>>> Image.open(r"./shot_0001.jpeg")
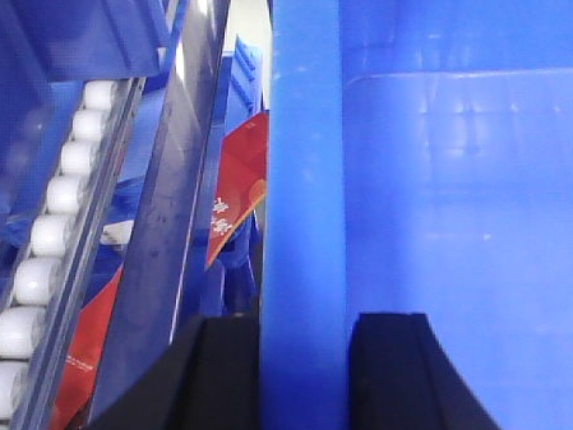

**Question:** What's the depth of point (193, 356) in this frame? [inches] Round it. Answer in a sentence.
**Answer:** Along the camera's viewing axis, point (193, 356) is 4 inches out.

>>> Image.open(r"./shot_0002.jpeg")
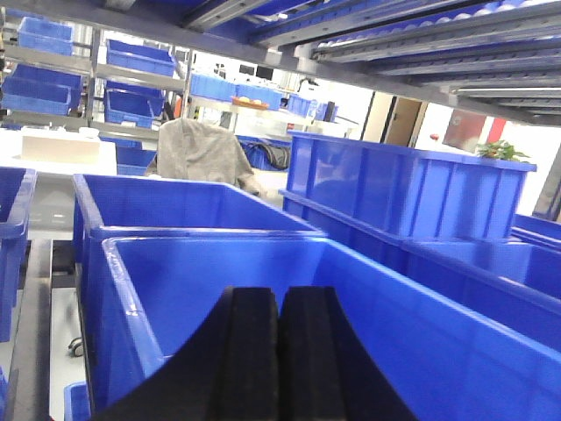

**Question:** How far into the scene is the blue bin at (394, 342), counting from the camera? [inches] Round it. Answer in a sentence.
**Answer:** The distance between the lens and the blue bin at (394, 342) is 20 inches.

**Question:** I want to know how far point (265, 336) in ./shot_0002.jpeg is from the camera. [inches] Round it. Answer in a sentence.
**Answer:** The estimated depth of point (265, 336) in ./shot_0002.jpeg from the camera is 4 inches.

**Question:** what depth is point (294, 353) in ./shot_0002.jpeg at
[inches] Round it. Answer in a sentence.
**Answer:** The z-distance from the camera to point (294, 353) in ./shot_0002.jpeg is 4 inches.

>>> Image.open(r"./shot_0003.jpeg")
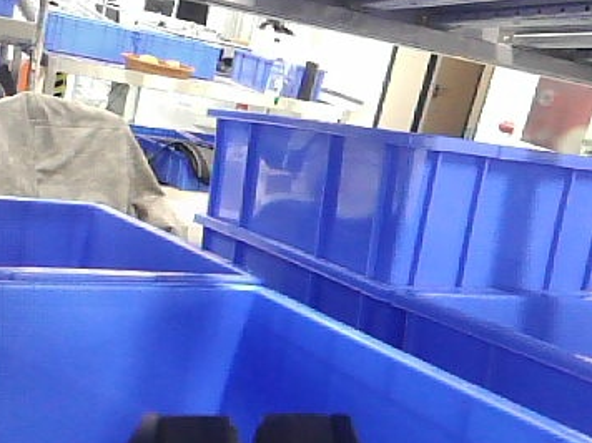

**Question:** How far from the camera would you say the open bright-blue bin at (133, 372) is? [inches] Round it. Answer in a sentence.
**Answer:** The open bright-blue bin at (133, 372) sits 27 inches from the camera.

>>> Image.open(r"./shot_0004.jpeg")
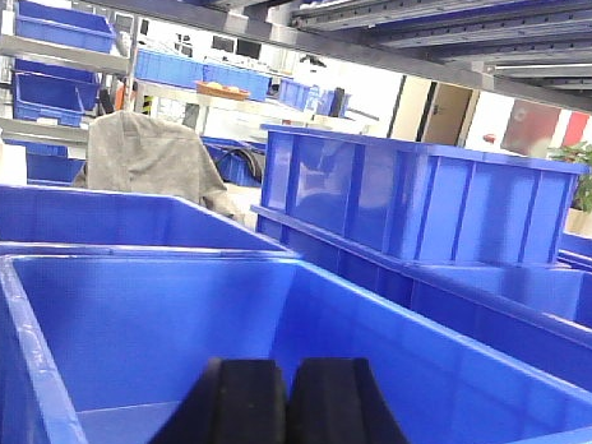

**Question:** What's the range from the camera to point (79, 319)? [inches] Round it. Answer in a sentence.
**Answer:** Relative to the camera, point (79, 319) sits at a depth of 24 inches.

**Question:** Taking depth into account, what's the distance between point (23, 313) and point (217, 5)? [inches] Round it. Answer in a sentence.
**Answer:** The estimated distance from point (217, 5) to point (23, 313) is 31 inches.

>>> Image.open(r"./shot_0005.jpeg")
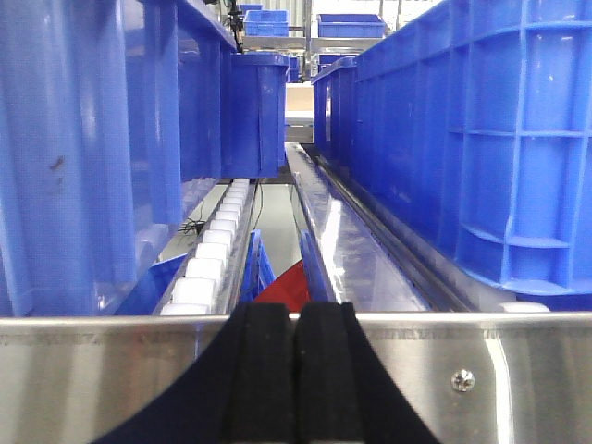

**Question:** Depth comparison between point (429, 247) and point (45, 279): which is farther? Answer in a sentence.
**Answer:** Comparing point (429, 247) with point (45, 279), the object at greater depth is point (429, 247).

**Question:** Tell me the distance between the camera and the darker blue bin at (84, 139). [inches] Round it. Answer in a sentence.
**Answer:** Measured from the camera, the darker blue bin at (84, 139) is 8 inches away.

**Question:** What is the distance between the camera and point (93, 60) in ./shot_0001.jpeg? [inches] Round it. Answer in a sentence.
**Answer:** The picture puts point (93, 60) in ./shot_0001.jpeg at a depth of 20 inches.

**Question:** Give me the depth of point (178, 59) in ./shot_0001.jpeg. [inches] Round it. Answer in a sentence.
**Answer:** The distance from the camera to point (178, 59) in ./shot_0001.jpeg is 21 inches.

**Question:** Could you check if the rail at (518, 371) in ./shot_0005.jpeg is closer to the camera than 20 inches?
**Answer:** Yes

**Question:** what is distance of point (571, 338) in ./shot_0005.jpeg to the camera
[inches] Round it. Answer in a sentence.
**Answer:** The range from the camera to point (571, 338) in ./shot_0005.jpeg is 8 inches.

